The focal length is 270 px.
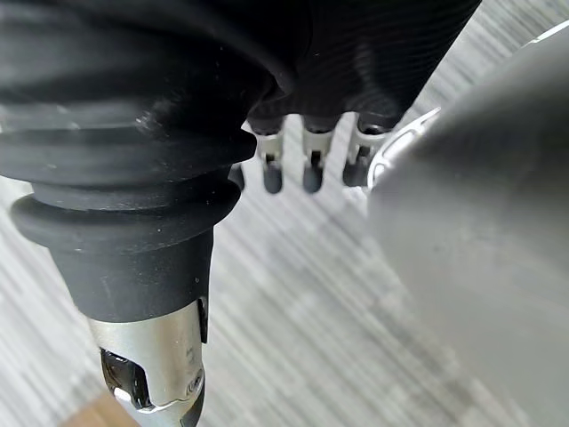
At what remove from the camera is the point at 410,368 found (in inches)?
24.49

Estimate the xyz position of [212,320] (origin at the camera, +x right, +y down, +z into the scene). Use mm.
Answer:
(-171, 256, 718)

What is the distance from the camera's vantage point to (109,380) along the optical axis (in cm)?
7.2

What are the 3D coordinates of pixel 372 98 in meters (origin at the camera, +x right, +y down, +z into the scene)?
(0.032, -0.043, 0.092)

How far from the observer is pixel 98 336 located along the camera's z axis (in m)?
0.066

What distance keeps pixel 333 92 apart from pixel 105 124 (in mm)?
68

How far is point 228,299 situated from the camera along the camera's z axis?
2.282 feet

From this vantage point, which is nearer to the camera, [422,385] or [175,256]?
[175,256]

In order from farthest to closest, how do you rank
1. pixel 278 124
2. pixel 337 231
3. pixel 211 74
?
pixel 337 231 > pixel 278 124 > pixel 211 74

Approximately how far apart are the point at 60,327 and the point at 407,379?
102.9cm

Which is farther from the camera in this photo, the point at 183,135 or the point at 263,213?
the point at 263,213

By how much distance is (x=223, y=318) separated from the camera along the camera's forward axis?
0.710m

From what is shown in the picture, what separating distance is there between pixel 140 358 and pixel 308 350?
0.674 m

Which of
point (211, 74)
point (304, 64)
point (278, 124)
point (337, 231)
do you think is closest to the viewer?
point (211, 74)

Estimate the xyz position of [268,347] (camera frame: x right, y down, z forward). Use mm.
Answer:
(-21, 316, 694)

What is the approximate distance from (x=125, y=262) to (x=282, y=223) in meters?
0.572

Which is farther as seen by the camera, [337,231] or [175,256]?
[337,231]

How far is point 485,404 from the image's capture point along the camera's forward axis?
0.598 meters

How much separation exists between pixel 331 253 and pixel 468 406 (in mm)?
468

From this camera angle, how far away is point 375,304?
0.614 m

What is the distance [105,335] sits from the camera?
0.065 metres

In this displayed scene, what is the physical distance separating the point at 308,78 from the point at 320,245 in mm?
555

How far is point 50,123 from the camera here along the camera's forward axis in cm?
4.5
